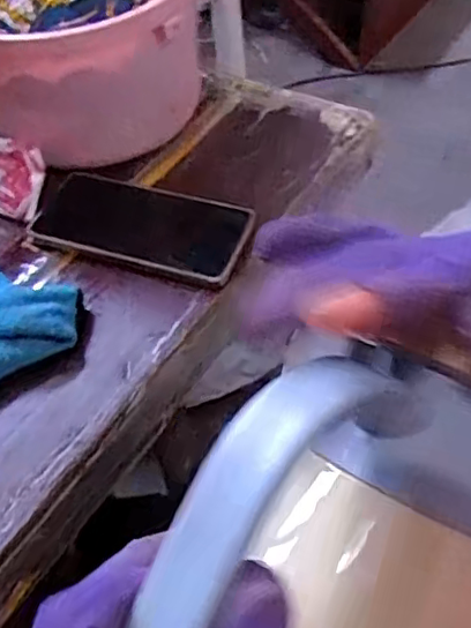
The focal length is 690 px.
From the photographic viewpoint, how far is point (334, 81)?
6.351 ft

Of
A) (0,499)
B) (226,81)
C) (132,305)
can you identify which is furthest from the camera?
(226,81)

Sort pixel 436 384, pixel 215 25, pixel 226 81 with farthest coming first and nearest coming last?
pixel 215 25 > pixel 226 81 > pixel 436 384

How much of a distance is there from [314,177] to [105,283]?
0.649 feet

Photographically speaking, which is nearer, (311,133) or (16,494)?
(16,494)

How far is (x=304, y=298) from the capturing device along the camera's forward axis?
209 mm

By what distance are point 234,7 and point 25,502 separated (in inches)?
31.03

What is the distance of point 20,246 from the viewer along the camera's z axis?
53.8cm

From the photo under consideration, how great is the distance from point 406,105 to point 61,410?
5.604 ft

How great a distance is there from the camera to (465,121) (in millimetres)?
1865

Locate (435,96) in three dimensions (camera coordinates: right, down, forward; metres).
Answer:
(0.550, -0.599, 1.901)

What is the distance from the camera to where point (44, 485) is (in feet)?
1.334

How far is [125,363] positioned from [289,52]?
170.2 cm

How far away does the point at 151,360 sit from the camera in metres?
0.456

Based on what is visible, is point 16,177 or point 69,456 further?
point 16,177

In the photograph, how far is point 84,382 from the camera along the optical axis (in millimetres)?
450

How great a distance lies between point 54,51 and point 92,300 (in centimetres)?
18.5

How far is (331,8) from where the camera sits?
1.915 m

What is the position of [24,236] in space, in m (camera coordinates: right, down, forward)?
(-0.168, -0.062, 0.544)

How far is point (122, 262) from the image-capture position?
0.509m

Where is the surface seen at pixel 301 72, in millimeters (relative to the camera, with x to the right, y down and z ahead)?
(189, -692, 1964)

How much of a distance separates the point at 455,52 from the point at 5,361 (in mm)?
1812

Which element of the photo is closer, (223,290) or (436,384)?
(436,384)
